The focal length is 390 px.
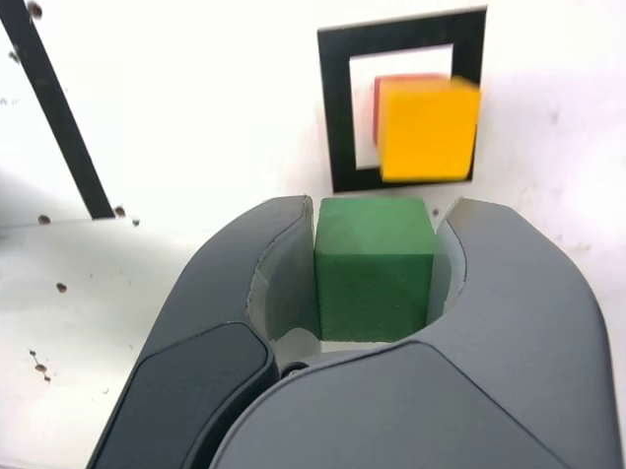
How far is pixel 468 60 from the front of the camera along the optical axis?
0.232m

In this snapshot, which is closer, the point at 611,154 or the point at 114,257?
the point at 611,154

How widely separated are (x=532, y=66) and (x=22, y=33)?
314mm

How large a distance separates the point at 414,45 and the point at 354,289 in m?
0.175

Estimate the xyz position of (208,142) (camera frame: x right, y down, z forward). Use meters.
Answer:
(-0.072, -0.063, 0.263)

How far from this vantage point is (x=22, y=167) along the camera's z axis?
0.912 ft

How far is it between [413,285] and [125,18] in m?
0.232

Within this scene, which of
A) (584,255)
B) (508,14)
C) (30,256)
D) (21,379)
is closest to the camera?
(508,14)

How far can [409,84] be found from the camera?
20.1 cm

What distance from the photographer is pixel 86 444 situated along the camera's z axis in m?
0.446

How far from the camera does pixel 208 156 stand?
268 millimetres

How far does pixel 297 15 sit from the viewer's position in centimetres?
22.4

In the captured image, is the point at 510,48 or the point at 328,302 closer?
the point at 328,302

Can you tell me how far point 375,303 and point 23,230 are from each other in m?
0.313

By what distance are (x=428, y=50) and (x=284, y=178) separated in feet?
0.401

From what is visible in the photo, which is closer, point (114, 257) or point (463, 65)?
point (463, 65)

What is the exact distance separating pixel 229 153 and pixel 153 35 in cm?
8.3

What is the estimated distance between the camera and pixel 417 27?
0.737 feet

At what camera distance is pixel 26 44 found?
23.8 cm

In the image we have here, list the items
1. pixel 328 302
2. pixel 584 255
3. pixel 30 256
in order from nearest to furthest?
pixel 328 302, pixel 584 255, pixel 30 256

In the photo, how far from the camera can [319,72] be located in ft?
0.783

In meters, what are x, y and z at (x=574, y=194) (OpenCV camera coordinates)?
(0.184, -0.028, 0.270)

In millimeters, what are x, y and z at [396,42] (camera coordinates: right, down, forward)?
(50, -115, 229)
